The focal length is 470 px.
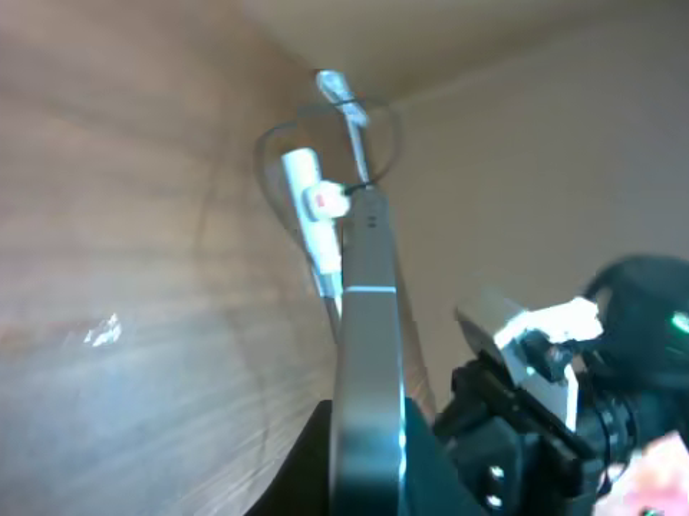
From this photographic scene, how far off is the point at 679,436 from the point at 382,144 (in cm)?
84.3

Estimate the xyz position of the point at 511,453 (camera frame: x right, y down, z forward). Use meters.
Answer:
(0.086, 0.100, 0.233)

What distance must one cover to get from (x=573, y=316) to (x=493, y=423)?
71 millimetres

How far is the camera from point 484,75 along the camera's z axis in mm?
939

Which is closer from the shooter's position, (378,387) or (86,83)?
(378,387)

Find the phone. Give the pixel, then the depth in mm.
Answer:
(369, 360), 76 mm

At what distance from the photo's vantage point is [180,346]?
1.224 feet

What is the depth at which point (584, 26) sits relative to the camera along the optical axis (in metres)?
0.864

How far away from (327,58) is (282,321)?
19.96 inches

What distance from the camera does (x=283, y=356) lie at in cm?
50.2

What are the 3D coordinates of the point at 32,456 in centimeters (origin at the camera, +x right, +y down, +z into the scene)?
(-16.7, 10.7, 25.5)

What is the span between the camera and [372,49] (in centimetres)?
81.3

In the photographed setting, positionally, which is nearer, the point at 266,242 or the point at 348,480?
the point at 348,480

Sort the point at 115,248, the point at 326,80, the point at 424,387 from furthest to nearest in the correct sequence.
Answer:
the point at 424,387
the point at 326,80
the point at 115,248

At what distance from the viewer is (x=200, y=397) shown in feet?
1.239

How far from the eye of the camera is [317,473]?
6.5 centimetres

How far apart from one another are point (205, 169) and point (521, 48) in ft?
2.408

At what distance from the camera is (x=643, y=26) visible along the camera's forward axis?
826 mm
